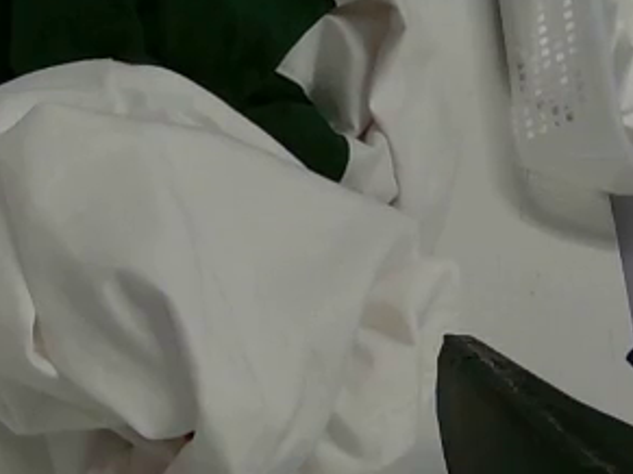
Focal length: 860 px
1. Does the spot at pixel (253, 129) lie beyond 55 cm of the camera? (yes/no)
No.
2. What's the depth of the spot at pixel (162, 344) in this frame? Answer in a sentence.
Relative to the camera, the spot at pixel (162, 344) sits at a depth of 29.4 cm.
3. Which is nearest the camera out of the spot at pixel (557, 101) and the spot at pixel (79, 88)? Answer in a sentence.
Between the spot at pixel (557, 101) and the spot at pixel (79, 88), the one that comes first in depth is the spot at pixel (79, 88).
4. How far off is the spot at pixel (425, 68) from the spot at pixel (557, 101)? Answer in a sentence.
Between the spot at pixel (557, 101) and the spot at pixel (425, 68), the distance is 27.0 cm.
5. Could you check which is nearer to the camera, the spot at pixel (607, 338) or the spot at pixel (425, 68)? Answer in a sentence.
In the depth comparison of the spot at pixel (607, 338) and the spot at pixel (425, 68), the closer one is the spot at pixel (425, 68).
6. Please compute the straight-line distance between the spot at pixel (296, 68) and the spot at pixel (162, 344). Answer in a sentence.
Taking depth into account, the spot at pixel (296, 68) and the spot at pixel (162, 344) are 22.0 cm apart.
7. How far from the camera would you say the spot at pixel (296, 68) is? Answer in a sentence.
The camera's distance to the spot at pixel (296, 68) comes out to 46.7 cm.
